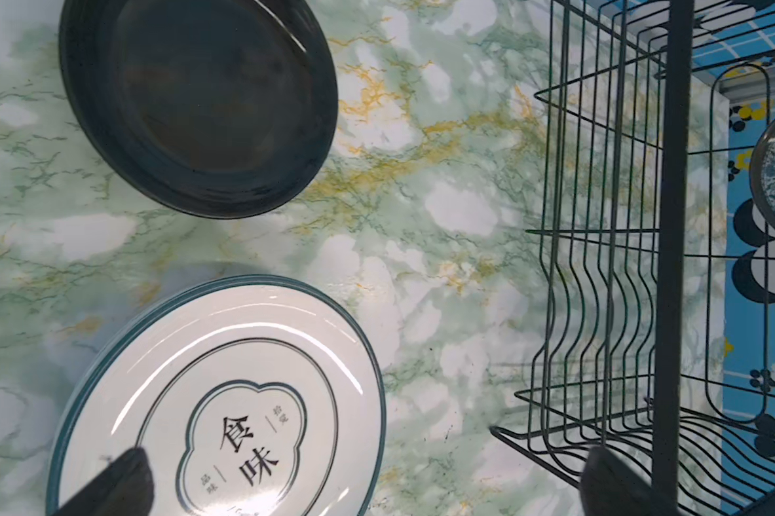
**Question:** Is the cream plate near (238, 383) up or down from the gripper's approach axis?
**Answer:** down

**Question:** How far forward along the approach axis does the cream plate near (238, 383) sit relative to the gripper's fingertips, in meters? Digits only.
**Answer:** 0.124

